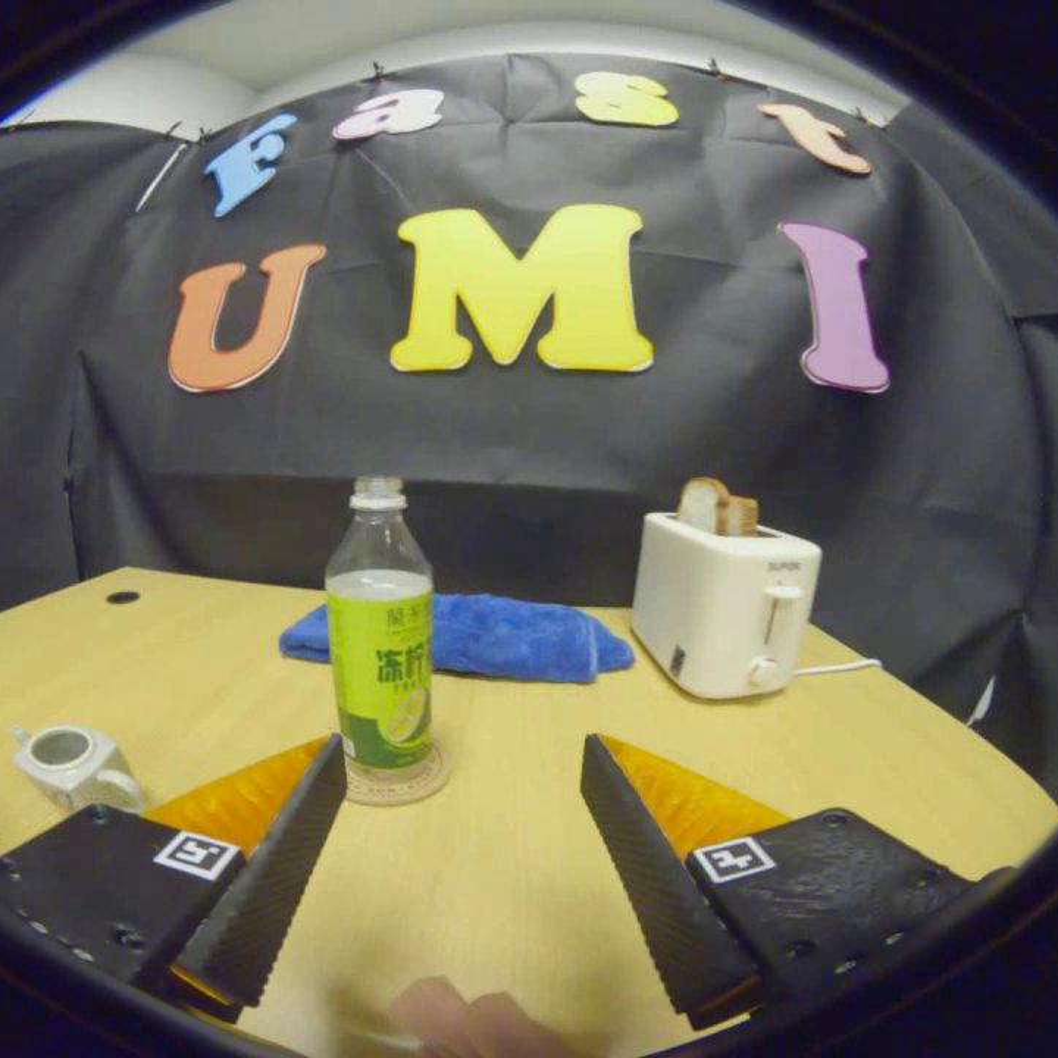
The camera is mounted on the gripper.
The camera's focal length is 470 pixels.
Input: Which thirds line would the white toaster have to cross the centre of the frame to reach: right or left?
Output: left
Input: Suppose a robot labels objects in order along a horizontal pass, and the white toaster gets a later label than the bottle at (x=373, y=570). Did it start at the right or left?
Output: left
